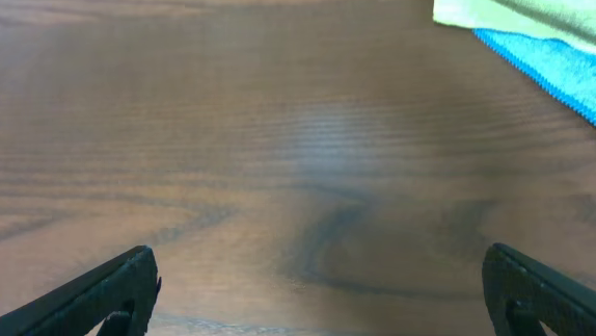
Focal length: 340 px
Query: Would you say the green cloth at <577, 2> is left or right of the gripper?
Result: right
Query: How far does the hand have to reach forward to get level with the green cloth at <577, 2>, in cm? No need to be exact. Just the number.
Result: 16
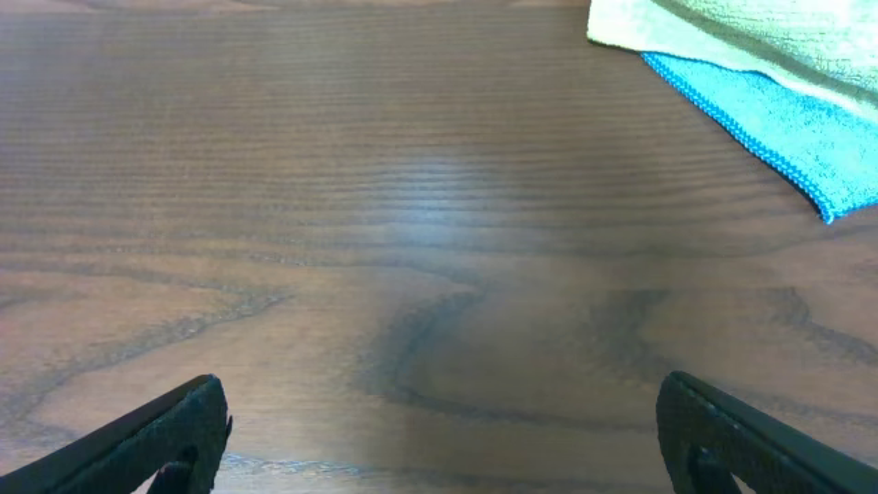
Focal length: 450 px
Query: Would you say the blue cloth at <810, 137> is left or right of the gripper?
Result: right
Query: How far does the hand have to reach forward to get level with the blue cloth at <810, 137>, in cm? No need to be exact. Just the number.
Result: 14
